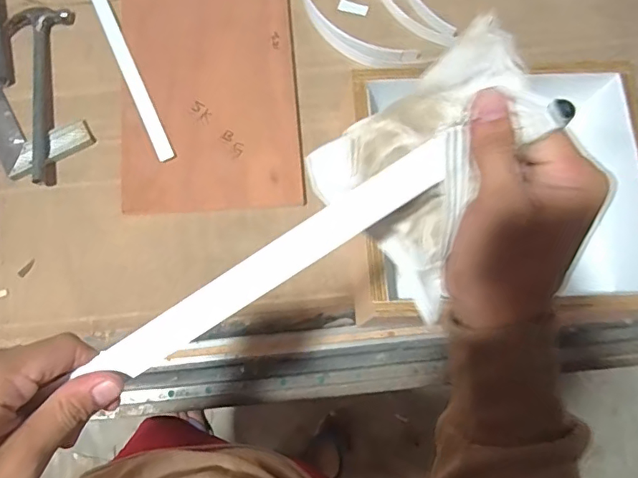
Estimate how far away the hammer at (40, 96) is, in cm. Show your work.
Edges: (53, 9), (33, 182)
Actual span across the line of sight ≈ 27.6 cm
Apparent span = √((53 − 33)² + (182 − 9)²) = 174 px
Focal length ≈ 510 px
Depth = focal length × actual span / apparent span = 510 × 27.6 / 174 = 80.9 cm
